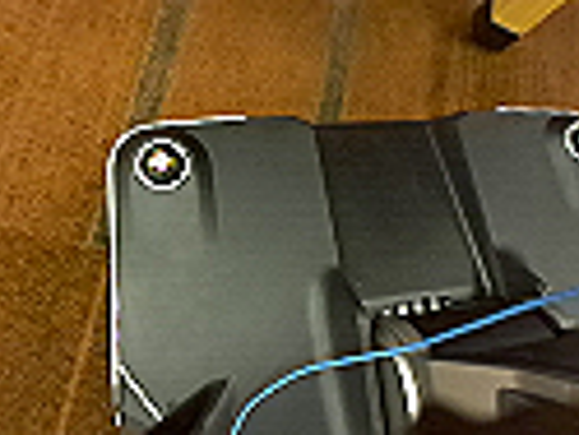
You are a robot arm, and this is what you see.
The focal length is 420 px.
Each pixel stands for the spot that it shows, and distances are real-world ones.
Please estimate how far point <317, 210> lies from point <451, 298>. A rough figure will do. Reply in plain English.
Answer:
I get 190 millimeters.
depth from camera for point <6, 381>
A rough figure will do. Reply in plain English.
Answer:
Somewhere near 619 millimeters.
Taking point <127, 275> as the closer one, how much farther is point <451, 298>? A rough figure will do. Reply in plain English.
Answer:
Just about 72 millimeters.
